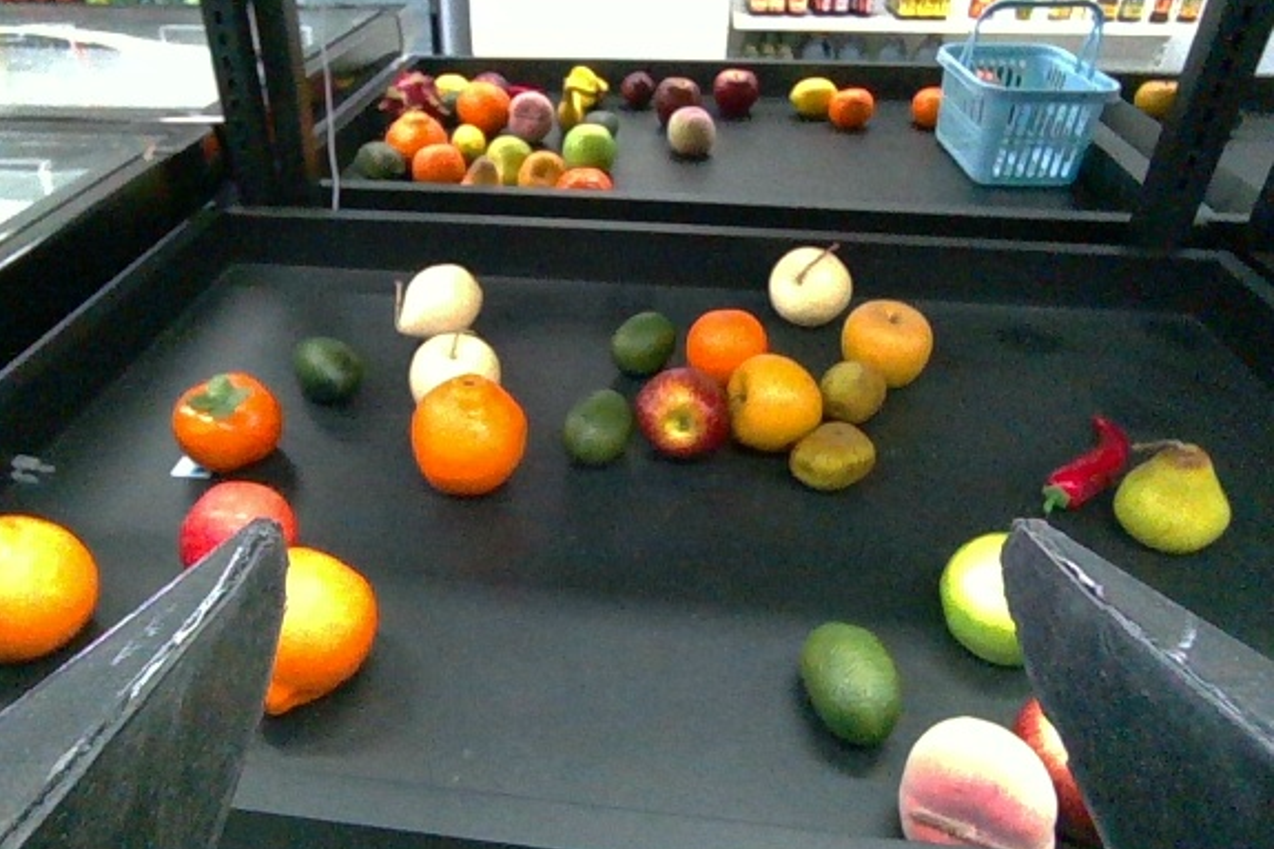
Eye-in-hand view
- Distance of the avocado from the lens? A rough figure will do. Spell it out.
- fifty-two centimetres
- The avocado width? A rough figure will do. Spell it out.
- five centimetres
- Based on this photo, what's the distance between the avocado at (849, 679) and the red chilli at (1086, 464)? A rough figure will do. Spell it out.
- thirty-four centimetres
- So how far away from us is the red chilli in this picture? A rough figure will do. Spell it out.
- seventy-two centimetres
